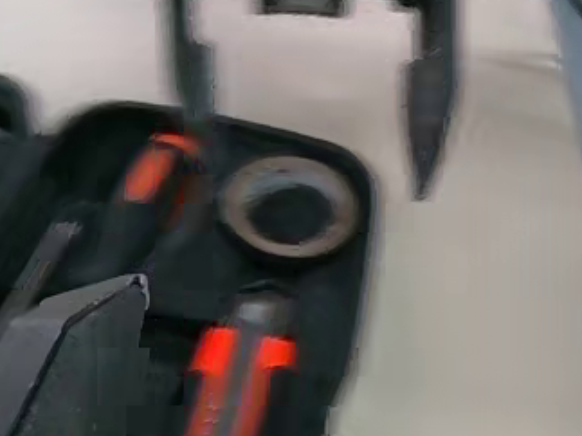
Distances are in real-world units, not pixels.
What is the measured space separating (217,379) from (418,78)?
13.0 cm

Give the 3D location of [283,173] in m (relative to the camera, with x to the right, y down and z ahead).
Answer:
(-0.003, -0.018, 0.299)

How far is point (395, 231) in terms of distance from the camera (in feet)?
1.01

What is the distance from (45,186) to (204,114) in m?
0.07

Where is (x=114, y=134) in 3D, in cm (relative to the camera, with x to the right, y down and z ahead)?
(-7.6, -3.6, 31.5)

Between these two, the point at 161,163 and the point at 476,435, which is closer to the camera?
the point at 476,435

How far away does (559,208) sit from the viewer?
318 mm

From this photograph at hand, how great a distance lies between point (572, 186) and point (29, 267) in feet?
0.78

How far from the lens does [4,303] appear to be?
257mm

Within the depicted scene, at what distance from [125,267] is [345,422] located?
9.8 cm

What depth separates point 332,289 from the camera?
10.30 inches

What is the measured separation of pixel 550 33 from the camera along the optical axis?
0.40 m

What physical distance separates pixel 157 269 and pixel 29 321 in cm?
18.7

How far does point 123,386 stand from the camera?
3.72 inches

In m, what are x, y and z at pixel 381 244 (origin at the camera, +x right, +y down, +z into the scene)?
(0.039, 0.012, 0.304)

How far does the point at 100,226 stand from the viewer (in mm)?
282

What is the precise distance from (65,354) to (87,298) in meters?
0.02

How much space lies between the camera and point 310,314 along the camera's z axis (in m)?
0.26

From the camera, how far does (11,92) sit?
32.3 cm
